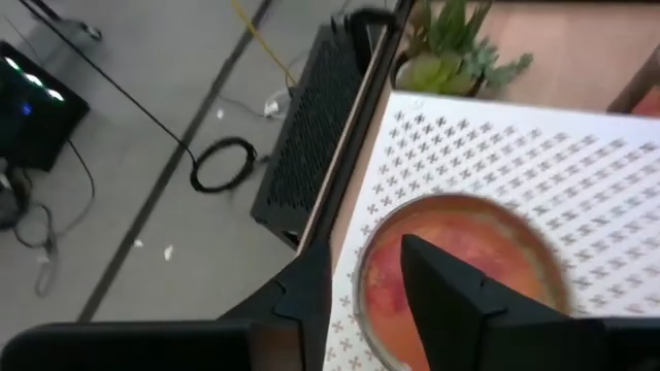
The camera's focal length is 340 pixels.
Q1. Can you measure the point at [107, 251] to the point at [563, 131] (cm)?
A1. Roughly 164.6 centimeters in a straight line.

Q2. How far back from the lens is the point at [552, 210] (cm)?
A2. It's about 19.8 centimeters away.

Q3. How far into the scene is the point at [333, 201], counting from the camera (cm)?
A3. The depth is 37.0 centimeters.

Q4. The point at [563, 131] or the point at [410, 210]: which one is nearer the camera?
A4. Going with the point at [410, 210].

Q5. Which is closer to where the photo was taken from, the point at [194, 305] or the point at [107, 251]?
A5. The point at [194, 305].

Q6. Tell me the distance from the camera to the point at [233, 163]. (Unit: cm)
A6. The point at [233, 163] sits about 141.8 centimeters away.

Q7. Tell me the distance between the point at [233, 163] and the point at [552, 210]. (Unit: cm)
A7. Around 134.5 centimeters.

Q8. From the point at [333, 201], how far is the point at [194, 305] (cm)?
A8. approx 106.2 centimeters

